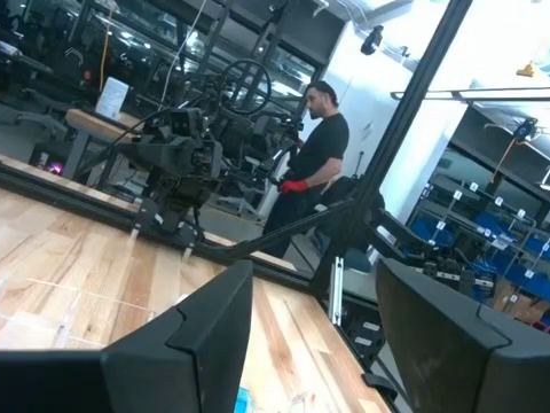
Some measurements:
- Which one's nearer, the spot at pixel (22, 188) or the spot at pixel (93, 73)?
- The spot at pixel (22, 188)
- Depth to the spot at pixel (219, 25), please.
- 4.38 m
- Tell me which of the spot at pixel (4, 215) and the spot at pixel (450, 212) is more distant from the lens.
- The spot at pixel (450, 212)
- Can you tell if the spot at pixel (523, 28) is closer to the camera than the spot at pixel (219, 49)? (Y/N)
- Y
